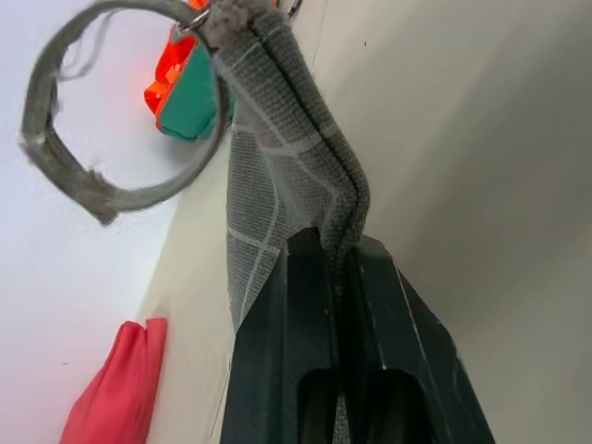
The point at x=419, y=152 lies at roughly 20.9 cm from the camera.
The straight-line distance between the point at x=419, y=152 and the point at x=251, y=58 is 15.8 cm.
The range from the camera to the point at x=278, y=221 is 11.6 cm.
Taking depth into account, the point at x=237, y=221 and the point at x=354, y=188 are 6.9 cm apart.
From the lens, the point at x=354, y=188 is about 7.4 cm away.
